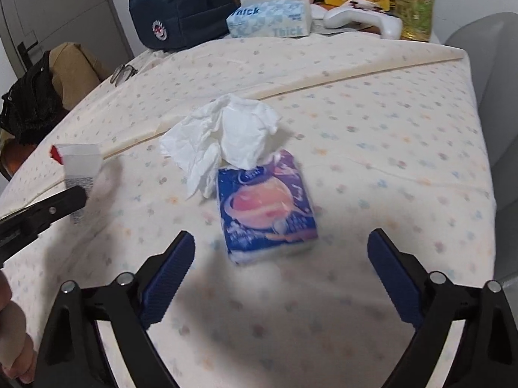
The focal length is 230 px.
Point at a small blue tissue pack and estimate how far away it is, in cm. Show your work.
Position in the image: (265, 210)
Edge pixels: (220, 216), (307, 195)
Apparent span = sqrt((307 - 220)^2 + (216 - 195)^2) = 89 px
True span ≈ 5.5 cm
Depth = focal length * true span / apparent span = 230 * 5.5 / 89 = 14.2 cm
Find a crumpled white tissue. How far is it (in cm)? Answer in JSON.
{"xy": [228, 131], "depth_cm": 16.0}
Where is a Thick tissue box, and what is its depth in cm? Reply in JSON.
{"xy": [271, 19], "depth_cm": 31.7}
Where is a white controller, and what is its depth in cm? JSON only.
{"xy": [359, 19], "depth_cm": 34.6}
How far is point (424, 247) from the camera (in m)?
0.124
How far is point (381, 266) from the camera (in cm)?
9.2
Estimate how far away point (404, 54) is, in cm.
25.5
